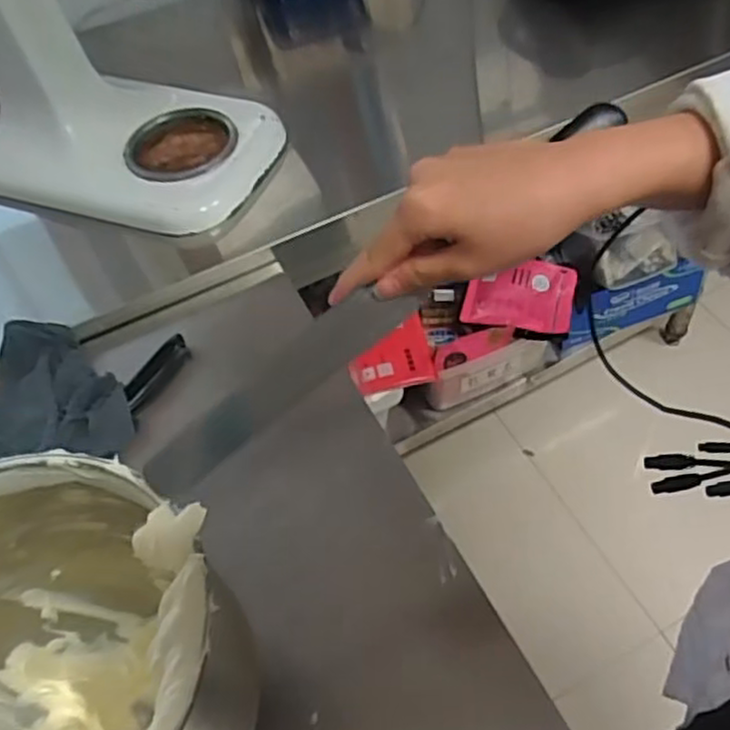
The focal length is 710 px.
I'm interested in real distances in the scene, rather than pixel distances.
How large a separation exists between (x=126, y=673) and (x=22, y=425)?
284 millimetres

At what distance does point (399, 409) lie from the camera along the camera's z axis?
4.439ft

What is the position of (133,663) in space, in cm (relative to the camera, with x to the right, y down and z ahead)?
(-16.8, 22.2, 52.9)

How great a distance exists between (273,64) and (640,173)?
104.2 centimetres

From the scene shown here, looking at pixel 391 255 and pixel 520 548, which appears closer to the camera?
pixel 391 255

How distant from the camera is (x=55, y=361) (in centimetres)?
74.3

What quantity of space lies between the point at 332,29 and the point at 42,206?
0.581 metres

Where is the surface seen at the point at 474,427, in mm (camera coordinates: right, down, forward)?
(240, 136, 1491)

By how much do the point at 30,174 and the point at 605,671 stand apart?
1.174 meters

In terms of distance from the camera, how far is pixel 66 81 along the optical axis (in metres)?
0.868

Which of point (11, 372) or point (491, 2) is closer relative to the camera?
point (11, 372)

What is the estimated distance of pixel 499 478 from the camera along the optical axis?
1.468 metres

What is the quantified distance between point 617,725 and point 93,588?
39.52 inches

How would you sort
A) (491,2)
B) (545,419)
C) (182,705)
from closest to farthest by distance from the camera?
(182,705), (491,2), (545,419)

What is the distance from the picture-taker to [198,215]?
832mm

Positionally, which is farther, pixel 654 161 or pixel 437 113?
pixel 437 113

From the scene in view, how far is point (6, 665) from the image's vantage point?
50.7 centimetres

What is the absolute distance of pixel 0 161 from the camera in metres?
0.896

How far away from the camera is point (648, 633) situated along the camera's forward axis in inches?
48.26

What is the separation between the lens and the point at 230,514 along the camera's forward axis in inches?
23.61

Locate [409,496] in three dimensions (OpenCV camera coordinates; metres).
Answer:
(0.042, 0.116, 0.610)

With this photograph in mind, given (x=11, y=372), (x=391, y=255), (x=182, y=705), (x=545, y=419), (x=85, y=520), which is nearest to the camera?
(x=182, y=705)

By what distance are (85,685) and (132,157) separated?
594 millimetres
